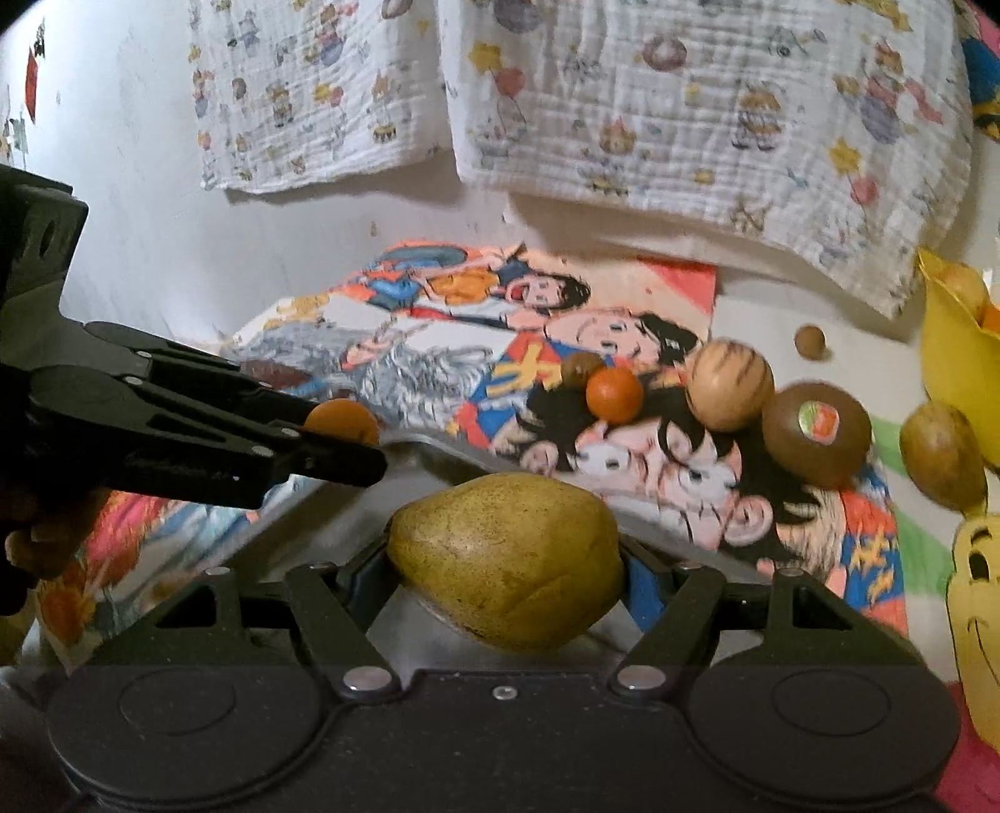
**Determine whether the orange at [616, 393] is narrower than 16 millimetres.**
No

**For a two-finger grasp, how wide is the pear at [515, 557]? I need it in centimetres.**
5.8 centimetres, roughly.

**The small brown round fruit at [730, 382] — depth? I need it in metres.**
I'd say 0.232 metres.

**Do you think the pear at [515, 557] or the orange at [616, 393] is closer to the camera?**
The pear is closer to the camera.

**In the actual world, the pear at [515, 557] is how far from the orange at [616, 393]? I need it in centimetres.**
Around 17.1 centimetres.

